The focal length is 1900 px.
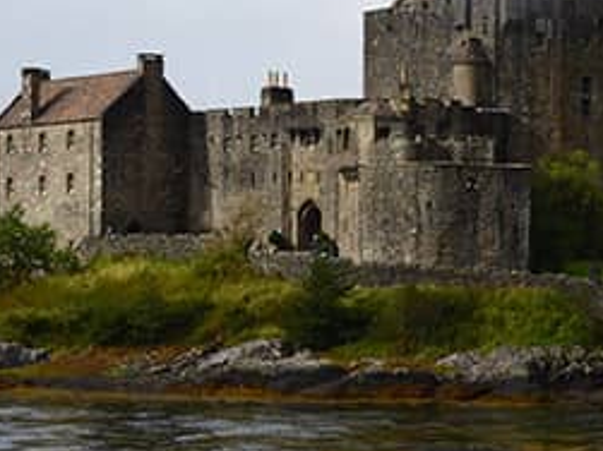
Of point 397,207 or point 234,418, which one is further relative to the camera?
point 397,207

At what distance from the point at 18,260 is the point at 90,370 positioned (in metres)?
11.0

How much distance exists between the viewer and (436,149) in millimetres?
57167

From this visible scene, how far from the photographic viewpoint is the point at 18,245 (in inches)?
2447

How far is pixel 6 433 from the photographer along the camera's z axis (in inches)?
1483

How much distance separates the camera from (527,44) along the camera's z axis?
6558 cm

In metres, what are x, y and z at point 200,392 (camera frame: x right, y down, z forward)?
(-2.59, 4.29, 49.16)

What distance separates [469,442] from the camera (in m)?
34.6

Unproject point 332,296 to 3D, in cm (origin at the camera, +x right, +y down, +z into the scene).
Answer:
(86, 193, 5195)

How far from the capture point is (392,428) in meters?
38.1

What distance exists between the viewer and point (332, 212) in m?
61.9

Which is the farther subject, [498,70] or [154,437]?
[498,70]

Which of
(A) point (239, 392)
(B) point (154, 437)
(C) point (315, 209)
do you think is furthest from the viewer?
(C) point (315, 209)

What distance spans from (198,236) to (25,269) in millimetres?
5856

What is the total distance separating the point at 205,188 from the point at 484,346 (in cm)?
2247

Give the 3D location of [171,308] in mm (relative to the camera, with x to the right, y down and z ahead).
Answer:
(-3726, 2381, 54957)

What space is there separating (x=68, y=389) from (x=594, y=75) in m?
25.2

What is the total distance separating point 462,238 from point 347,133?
837 cm

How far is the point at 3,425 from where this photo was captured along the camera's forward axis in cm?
3954

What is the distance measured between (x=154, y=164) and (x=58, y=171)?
12.4 feet

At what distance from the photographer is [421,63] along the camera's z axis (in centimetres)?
6736

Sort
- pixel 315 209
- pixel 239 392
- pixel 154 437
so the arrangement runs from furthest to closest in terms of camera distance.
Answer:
pixel 315 209 → pixel 239 392 → pixel 154 437
